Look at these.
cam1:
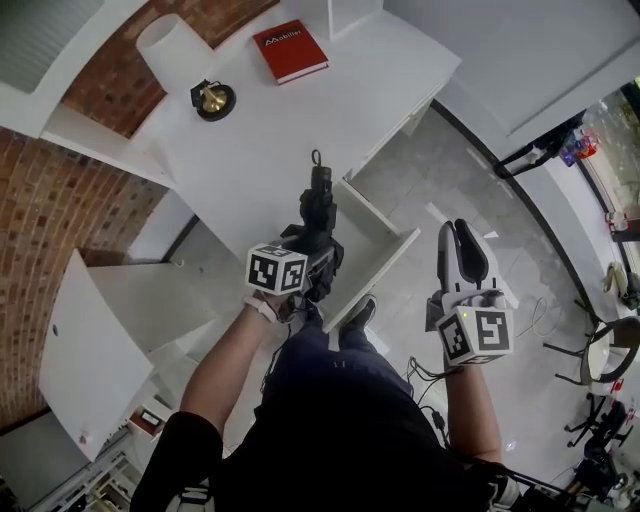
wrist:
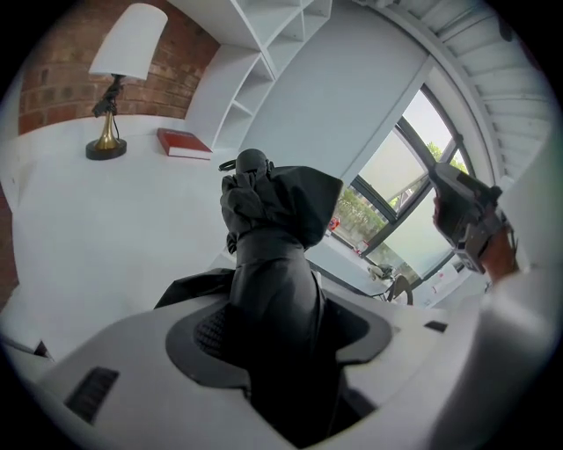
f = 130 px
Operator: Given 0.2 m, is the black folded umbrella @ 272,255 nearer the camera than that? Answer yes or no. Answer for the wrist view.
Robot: yes
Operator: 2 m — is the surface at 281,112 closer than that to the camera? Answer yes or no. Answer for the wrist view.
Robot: yes
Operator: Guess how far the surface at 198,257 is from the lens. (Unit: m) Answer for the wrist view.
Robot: about 0.200 m
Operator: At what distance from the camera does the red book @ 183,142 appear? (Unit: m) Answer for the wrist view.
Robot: about 0.387 m
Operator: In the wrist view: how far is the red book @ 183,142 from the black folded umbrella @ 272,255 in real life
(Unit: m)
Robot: about 0.577 m
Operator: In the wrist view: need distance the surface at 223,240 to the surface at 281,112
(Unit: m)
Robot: about 1.104 m
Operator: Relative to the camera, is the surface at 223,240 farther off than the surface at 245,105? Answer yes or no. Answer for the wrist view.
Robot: no
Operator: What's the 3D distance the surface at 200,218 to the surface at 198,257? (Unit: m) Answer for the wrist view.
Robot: about 0.098 m
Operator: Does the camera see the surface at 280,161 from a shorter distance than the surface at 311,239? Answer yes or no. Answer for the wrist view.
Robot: no
